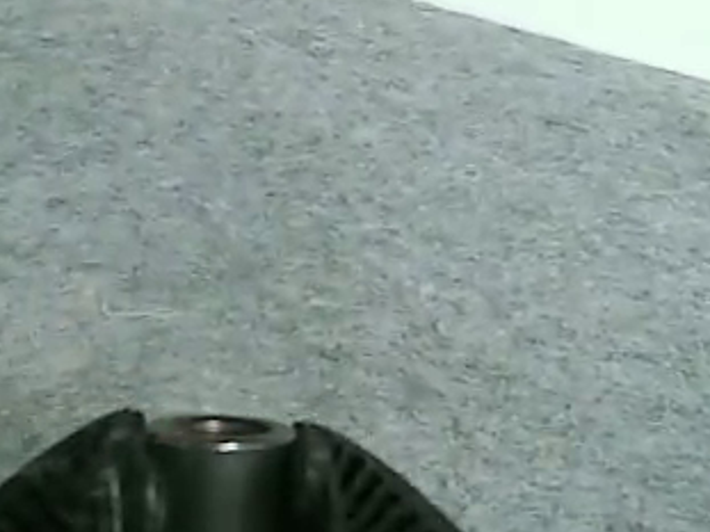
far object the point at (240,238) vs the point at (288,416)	point at (240,238)
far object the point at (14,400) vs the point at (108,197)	point at (108,197)
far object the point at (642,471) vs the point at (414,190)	point at (414,190)
